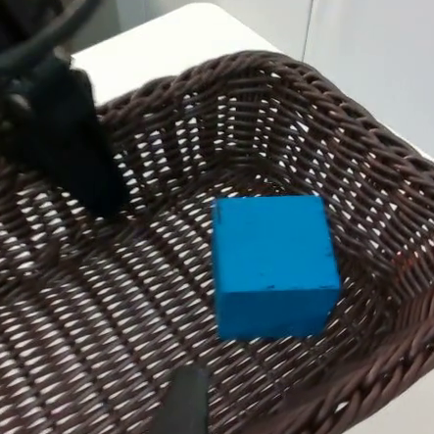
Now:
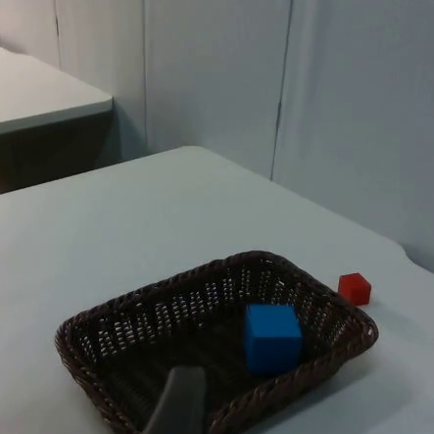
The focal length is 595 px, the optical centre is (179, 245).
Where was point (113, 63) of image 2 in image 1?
out of view
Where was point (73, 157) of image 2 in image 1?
out of view
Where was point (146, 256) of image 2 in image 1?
hidden
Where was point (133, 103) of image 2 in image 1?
out of view
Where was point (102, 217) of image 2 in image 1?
hidden
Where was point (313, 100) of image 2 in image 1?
out of view
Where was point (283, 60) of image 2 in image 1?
out of view
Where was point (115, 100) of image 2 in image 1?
out of view
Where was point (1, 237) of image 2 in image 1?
out of view
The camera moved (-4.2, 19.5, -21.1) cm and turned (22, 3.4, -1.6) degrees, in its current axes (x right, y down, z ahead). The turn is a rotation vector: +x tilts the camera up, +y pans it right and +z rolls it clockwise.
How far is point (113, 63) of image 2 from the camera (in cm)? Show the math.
Match in image 1: out of view, so can't triangulate
Estimated depth ~ 133.4 cm
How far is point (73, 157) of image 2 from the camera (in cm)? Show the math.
Match in image 1: out of view, so can't triangulate
Estimated depth ~ 163.0 cm
